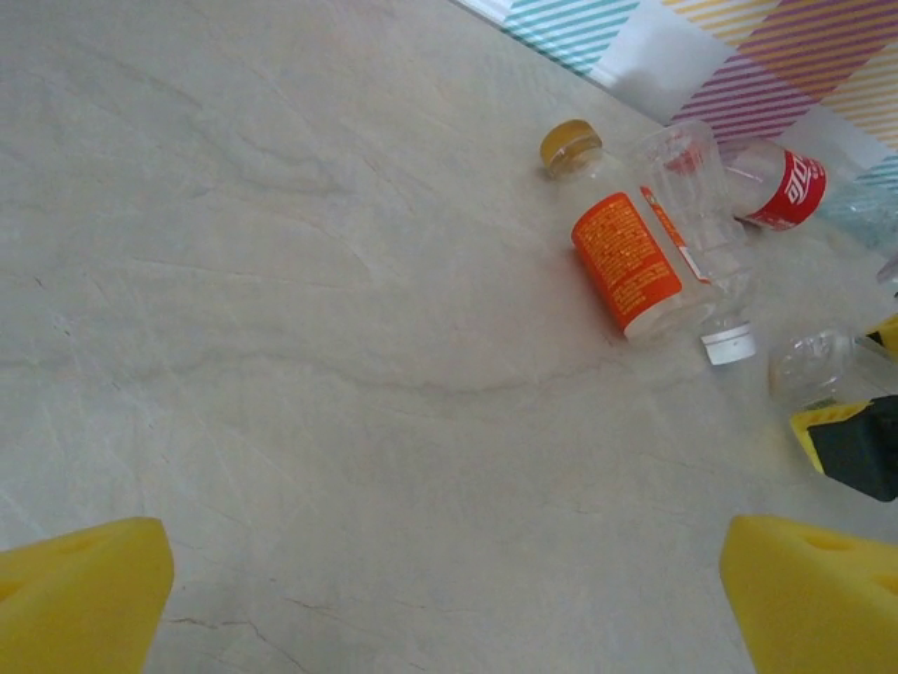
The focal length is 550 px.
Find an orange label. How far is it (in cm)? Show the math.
Position in the image: (627, 261)
Endpoints: (591, 279), (655, 240)
Size in pixels = √((655 − 591)² + (279 − 240)²) = 75 px
Real size ≈ 4.5 cm
Distance from the camera = focal length × real size ÷ size in pixels = 550 × 4.5 ÷ 75 = 33.0 cm
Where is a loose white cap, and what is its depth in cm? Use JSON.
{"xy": [727, 341], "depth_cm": 36.6}
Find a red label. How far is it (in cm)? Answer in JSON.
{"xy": [786, 187], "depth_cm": 42.7}
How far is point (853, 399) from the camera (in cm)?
42.5
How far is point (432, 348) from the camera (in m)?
0.31
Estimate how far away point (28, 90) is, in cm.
28.3
